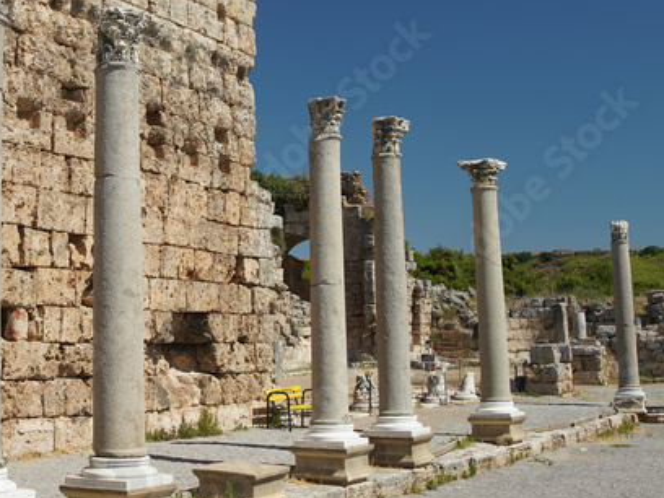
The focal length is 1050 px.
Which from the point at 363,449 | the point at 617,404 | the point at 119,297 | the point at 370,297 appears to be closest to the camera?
the point at 119,297

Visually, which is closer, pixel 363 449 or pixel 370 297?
pixel 363 449

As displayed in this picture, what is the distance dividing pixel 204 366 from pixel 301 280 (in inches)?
844

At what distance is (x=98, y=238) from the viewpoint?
803 centimetres

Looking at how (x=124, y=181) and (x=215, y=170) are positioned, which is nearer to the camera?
(x=124, y=181)

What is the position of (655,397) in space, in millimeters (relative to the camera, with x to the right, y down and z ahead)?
(6672, 3078, 24094)

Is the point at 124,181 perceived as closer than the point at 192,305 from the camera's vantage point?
Yes

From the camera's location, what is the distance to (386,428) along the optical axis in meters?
11.7

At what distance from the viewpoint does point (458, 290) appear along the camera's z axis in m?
46.1

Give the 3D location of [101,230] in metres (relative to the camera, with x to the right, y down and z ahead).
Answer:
(-1.77, -0.14, 8.01)

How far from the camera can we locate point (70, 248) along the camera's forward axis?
39.2 ft

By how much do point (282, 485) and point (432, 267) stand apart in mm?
41919

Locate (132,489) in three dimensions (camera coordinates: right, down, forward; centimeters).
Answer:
(-135, 163, 717)

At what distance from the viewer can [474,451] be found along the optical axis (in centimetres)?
1288

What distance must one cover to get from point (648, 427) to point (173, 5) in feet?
36.0

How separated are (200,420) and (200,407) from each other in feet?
0.60

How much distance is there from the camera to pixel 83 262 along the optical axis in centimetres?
1210

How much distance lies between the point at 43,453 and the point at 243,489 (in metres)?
3.74

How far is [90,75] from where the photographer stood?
12.2 metres

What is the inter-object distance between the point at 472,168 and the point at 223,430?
5.18m

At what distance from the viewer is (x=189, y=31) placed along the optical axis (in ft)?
47.0

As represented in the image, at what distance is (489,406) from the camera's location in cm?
1463

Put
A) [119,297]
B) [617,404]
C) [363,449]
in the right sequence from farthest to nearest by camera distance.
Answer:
[617,404] > [363,449] > [119,297]
